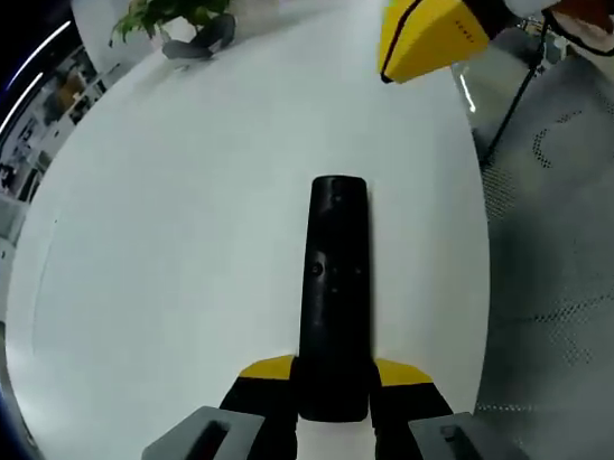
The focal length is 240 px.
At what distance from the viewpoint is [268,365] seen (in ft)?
0.300

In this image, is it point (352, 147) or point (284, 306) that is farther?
point (352, 147)

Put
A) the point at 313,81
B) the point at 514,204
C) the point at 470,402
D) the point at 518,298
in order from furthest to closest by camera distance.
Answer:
the point at 313,81
the point at 514,204
the point at 518,298
the point at 470,402

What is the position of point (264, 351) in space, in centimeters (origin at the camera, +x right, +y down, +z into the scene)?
(-2.8, 7.5, 13.2)

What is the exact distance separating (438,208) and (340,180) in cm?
8.2

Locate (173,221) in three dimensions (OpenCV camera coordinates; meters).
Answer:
(-0.119, -0.009, 0.185)

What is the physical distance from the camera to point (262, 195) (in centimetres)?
18.2

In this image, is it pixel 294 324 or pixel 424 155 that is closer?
pixel 294 324

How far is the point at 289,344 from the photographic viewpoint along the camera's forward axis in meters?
0.132

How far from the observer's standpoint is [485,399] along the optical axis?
0.094 meters

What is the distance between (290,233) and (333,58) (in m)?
0.288

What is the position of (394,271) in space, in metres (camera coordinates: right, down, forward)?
(0.056, 0.027, 0.143)

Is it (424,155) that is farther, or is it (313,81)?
(313,81)

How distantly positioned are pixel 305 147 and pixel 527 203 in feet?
0.647

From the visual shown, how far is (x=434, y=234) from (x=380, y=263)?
0.046m

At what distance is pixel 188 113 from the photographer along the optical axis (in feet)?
0.868

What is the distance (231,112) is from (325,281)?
0.754 feet

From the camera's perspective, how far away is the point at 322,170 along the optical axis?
0.610 feet

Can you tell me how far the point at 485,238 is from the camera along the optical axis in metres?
0.141

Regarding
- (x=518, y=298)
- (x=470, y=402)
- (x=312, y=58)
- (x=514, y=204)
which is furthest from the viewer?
(x=312, y=58)

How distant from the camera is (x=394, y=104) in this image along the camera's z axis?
218mm

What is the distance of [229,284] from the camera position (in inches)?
6.05

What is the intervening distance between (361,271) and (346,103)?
189mm
